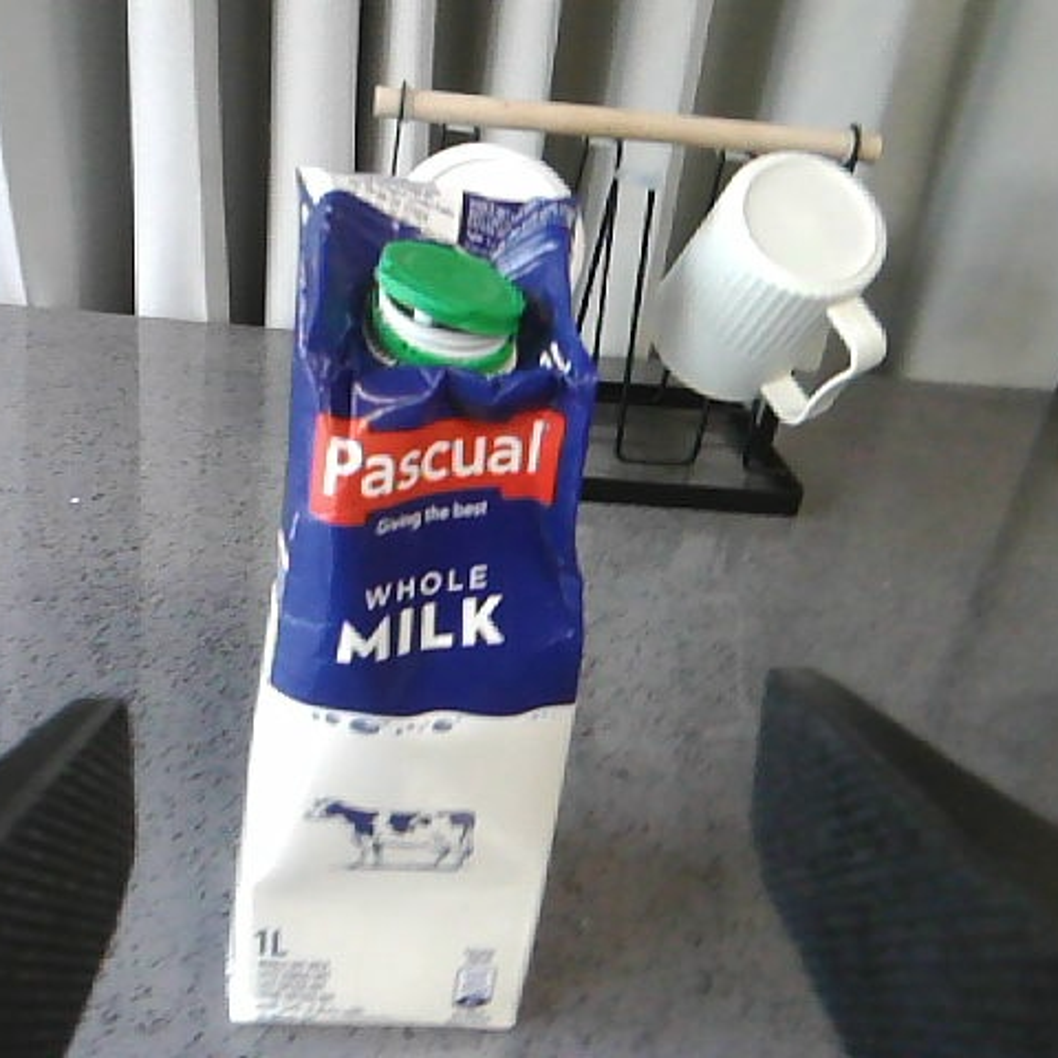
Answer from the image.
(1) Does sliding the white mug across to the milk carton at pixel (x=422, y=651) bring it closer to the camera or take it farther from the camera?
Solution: closer
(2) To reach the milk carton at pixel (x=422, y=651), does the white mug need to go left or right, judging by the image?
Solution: left
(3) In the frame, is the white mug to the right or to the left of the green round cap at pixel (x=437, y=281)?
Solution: right
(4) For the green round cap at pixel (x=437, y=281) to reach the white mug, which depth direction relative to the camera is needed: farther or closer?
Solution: farther
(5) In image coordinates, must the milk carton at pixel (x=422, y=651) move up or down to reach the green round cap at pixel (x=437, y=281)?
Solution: up
